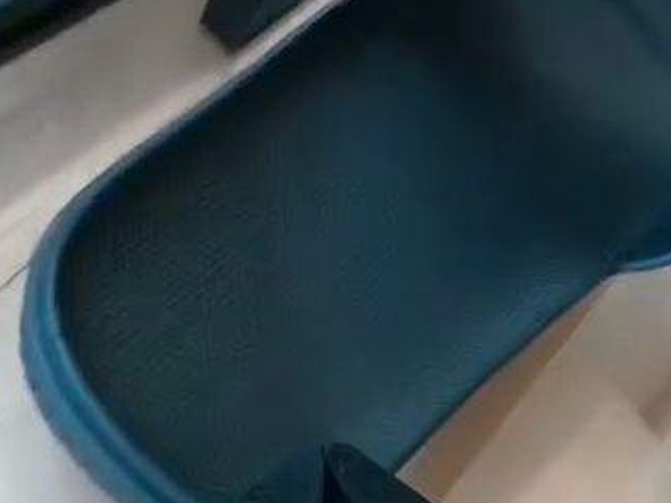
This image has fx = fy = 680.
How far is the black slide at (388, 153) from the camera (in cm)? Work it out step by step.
Real size ≈ 9.7 cm
Edge pixels: (304, 29), (519, 346)
Size in the image = √((519 - 304)² + (346 - 29)²) = 383 px
Distance from the camera = focal length · real size / size in the image = 680 · 9.7 / 383 = 17.2 cm
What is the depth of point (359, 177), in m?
0.166
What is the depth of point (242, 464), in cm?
14.2
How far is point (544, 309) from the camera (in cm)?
17.8
